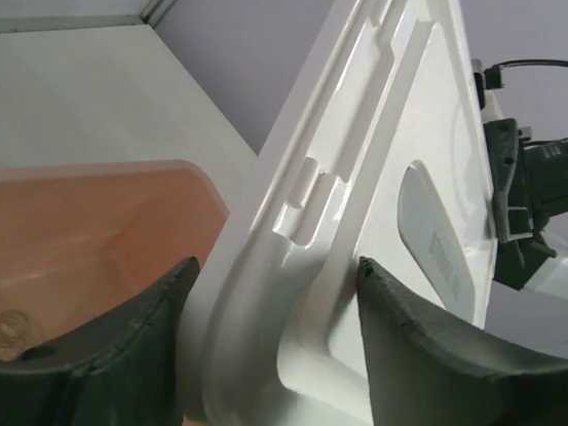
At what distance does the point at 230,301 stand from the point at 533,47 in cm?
77.5

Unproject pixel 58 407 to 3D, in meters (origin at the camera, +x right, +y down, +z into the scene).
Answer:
(-0.028, 0.024, 0.054)

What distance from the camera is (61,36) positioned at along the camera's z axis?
60.9cm

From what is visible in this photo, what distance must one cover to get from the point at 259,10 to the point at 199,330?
789 mm

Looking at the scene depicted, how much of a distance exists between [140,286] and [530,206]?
16.09 inches

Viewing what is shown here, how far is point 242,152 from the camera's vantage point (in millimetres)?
809

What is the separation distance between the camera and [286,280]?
0.115 metres

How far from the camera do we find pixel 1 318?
36.5 cm

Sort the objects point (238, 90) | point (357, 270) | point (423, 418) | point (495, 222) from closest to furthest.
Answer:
point (423, 418), point (357, 270), point (495, 222), point (238, 90)

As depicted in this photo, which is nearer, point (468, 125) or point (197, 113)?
point (468, 125)

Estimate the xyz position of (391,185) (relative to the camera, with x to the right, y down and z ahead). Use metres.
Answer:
(0.043, -0.011, 0.177)

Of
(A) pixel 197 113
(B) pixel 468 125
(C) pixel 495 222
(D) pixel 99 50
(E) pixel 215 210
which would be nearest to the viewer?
(B) pixel 468 125

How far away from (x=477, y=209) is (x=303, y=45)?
0.575m

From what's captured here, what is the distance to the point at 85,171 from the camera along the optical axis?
1.045 ft

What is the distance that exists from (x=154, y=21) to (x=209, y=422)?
0.870 m

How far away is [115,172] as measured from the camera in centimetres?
34.0

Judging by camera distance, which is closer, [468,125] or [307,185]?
[307,185]

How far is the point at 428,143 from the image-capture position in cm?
21.7

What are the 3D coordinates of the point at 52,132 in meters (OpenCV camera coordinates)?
(-0.269, -0.093, 0.508)

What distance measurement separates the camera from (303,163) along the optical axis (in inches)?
4.97

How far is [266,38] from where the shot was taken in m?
0.806

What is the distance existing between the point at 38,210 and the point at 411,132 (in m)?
0.272

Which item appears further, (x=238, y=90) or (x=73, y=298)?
(x=238, y=90)
